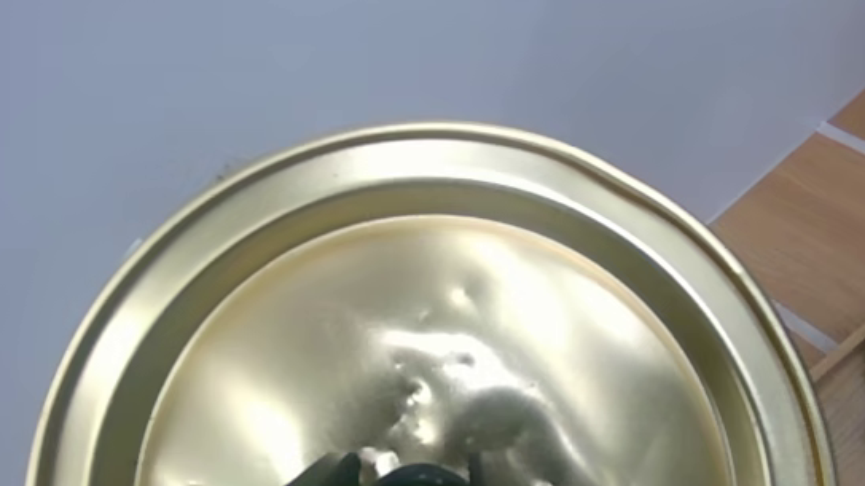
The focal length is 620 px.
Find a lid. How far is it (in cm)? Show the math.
Pixel: (426, 292)
Opposite edges: (71, 345), (825, 437)
Span in pixels = √((825 − 71)² + (437 − 345)²) = 760 px
Real span ≈ 16.4 cm
Distance from the camera = focal length × real span ÷ span in pixels = 620 × 16.4 ÷ 760 = 13.4 cm
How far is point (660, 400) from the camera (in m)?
0.142
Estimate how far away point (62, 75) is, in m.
0.206
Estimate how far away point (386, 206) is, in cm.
14.5
